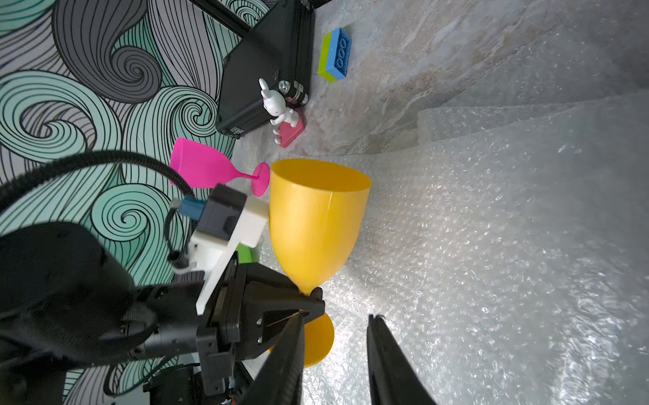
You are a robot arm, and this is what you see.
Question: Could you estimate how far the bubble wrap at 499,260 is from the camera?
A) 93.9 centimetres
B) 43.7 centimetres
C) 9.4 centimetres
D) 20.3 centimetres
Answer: D)

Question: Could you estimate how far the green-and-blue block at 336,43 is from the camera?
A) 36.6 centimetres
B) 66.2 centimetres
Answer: A)

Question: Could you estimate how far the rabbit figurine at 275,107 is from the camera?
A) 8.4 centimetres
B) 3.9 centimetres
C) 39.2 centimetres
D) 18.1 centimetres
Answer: C)

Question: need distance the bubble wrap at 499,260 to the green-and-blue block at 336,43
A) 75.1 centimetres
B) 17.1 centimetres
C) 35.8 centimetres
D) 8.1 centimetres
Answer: C)

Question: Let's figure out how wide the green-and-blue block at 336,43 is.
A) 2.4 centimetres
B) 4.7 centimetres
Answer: B)

